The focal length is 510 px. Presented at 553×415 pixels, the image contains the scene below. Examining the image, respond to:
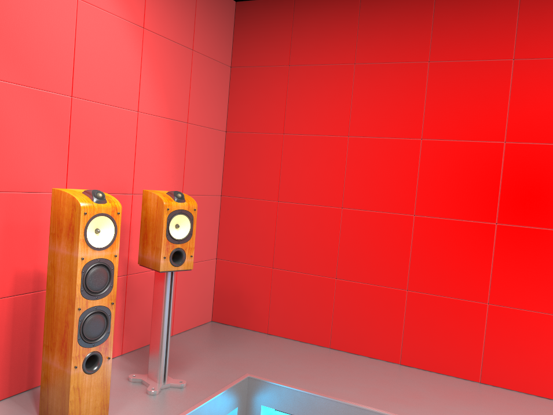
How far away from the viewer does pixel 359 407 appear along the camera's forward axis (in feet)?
8.91

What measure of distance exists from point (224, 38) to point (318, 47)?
2.39 feet

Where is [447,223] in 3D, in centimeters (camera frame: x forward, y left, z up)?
(327, -109, -10)

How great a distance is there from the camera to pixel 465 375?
324 centimetres

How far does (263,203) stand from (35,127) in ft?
5.84

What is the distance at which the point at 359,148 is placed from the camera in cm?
352

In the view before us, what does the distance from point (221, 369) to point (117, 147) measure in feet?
4.76

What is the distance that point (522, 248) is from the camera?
10.1ft

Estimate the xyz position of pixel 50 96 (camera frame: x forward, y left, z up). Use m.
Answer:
(2.54, 1.12, 0.55)

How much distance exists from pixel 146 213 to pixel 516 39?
240cm

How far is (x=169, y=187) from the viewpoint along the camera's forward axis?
136 inches

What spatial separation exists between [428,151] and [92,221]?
2.14m

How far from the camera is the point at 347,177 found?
3565 mm

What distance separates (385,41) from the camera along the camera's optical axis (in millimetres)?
3436

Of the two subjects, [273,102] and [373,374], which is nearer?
[373,374]

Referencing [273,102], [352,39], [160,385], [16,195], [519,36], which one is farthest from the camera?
[273,102]

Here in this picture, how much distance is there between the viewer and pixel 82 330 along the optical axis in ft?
7.20

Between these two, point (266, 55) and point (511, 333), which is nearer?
point (511, 333)

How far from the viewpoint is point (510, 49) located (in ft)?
10.2

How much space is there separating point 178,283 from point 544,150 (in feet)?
8.24

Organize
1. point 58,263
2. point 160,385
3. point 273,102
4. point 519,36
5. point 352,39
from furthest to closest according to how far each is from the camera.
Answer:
point 273,102 > point 352,39 > point 519,36 > point 160,385 > point 58,263

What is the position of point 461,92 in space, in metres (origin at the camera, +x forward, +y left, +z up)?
(3.23, -1.16, 0.73)

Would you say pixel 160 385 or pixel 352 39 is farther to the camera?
pixel 352 39
